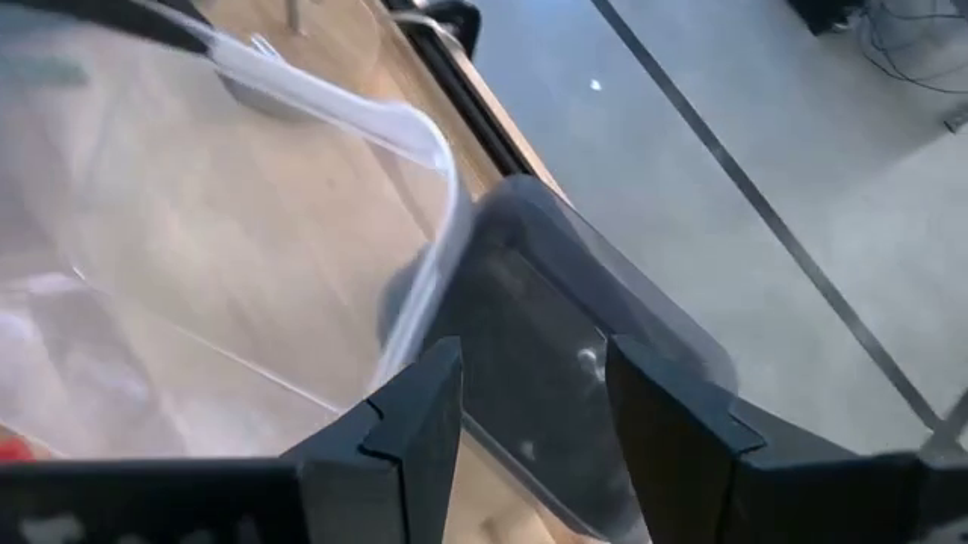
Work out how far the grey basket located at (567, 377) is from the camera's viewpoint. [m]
0.399
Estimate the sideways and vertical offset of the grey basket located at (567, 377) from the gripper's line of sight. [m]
0.051 to the right, 0.163 down
